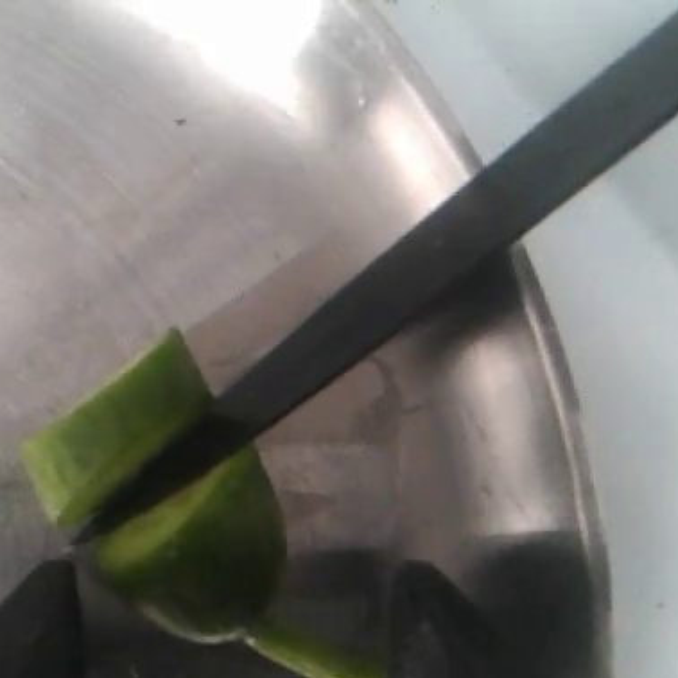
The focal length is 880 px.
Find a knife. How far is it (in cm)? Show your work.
Pixel: (434, 264)
Edges: (408, 233), (451, 288)
Size in pixels = √((451 - 408)² + (288 - 233)²) = 70 px
Real size ≈ 1.1 cm
Depth = focal length · real size / size in pixels = 880 · 1.1 / 70 = 13.8 cm
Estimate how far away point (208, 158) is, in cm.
14.0
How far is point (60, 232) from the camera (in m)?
0.133
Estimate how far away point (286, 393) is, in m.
0.136
